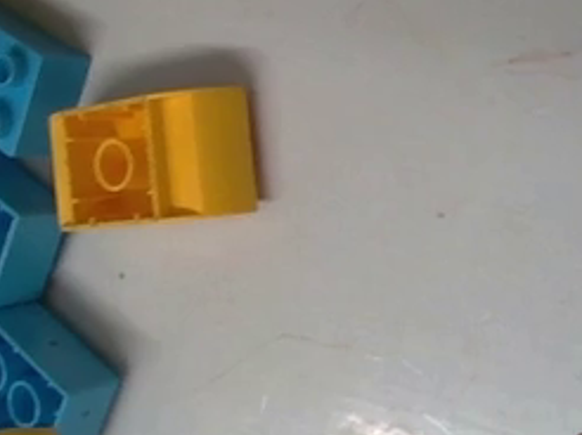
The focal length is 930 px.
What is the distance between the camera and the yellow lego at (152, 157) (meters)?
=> 0.226
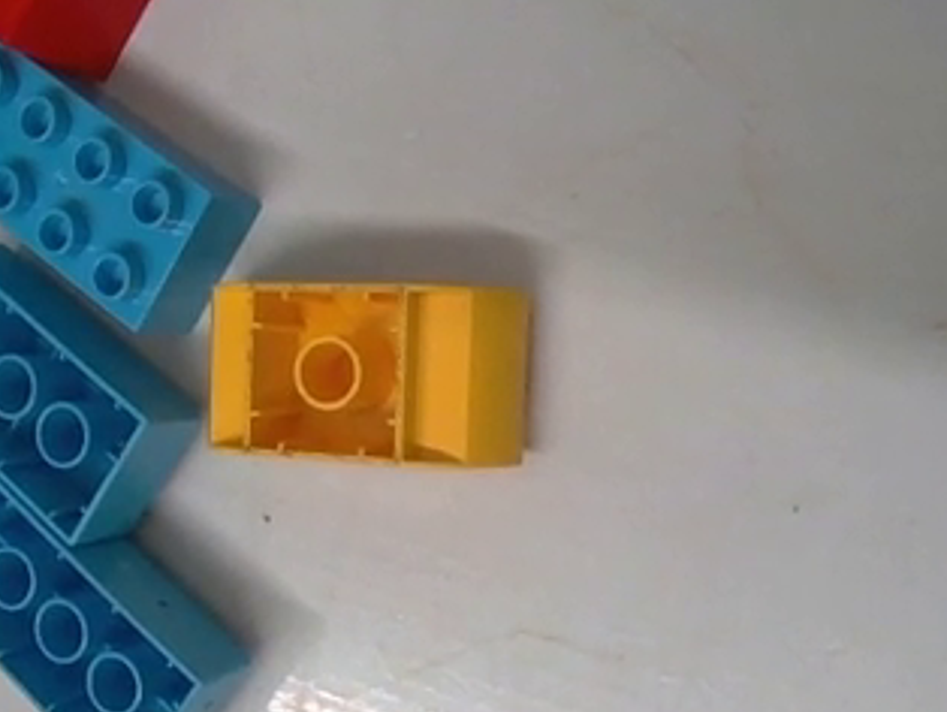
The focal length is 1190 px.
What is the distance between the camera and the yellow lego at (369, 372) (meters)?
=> 0.210
